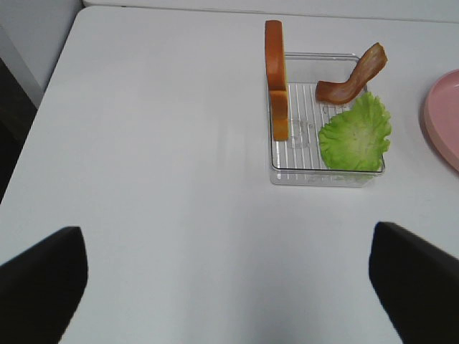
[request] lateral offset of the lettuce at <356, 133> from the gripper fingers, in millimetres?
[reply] Relative to the jaws, the side-to-side position of the lettuce at <356, 133> is 176mm to the right.
